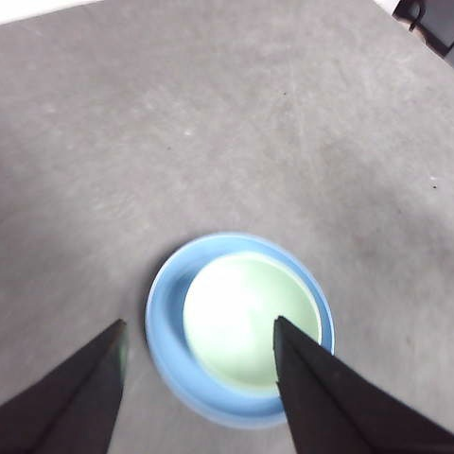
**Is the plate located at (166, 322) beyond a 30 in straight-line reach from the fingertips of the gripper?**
no

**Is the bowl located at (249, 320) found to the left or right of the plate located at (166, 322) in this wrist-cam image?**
right

